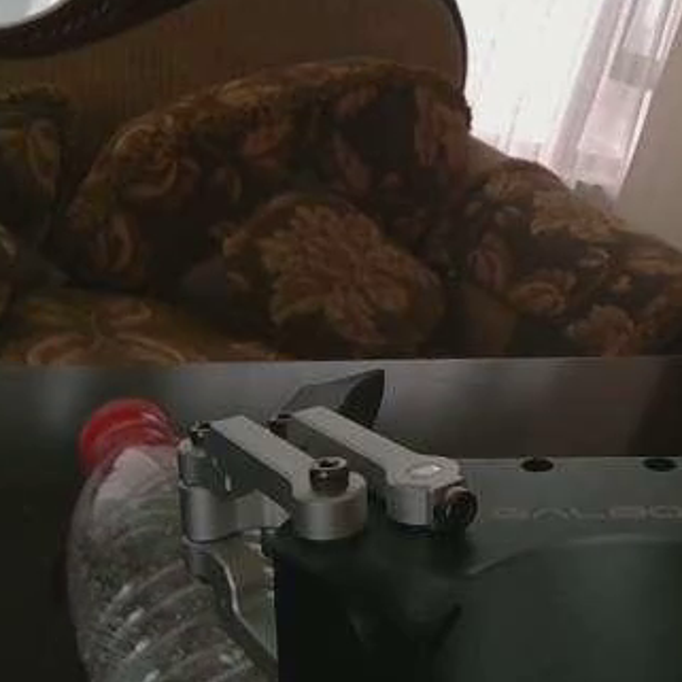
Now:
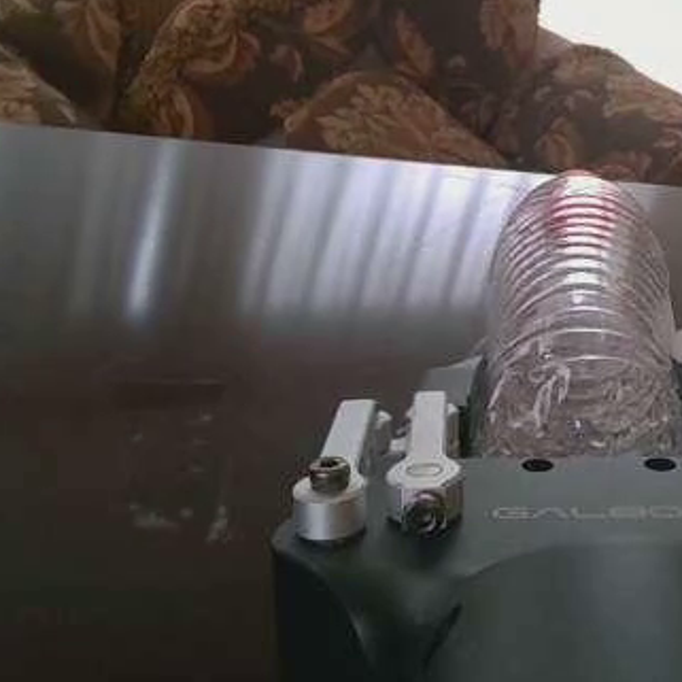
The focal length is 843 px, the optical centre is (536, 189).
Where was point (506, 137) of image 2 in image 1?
[437, 250]
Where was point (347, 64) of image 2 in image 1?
[285, 185]
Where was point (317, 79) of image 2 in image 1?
[255, 200]
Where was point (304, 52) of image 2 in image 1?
[243, 174]
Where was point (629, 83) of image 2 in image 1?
[556, 200]
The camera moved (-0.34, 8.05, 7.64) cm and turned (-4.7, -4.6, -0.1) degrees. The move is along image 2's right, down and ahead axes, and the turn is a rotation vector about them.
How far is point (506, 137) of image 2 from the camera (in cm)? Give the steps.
Same point in image 1: (437, 250)
Lens distortion: small
Without the rotation = (437, 250) rotated by (4.7, 4.6, 0.1) degrees = (505, 180)
Parallax in y = 180 - 137 = 43 px
Pixels from centre = 180 - 189 = -9 px
Depth = (focal length * move down - pixels from centre * move ahead) / parallax = (843 * 8.05 - (-9) * 7.64) / 43 = (6786.15 - (-68.76)) / 43 = 6854.91 / 43 = 159.4 cm
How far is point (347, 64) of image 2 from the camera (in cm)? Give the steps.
Same point in image 1: (285, 185)
Lens distortion: small
Without the rotation = (285, 185) rotated by (4.7, 4.6, 0.1) degrees = (356, 116)
Parallax in y = 116 - 64 = 52 px
Pixels from centre = 116 - 189 = -73 px
Depth = (focal length * move down - pixels from centre * move ahead) / parallax = (843 * 8.05 - (-73) * 7.64) / 52 = (6786.15 - (-557.72)) / 52 = 7343.87 / 52 = 141.2 cm
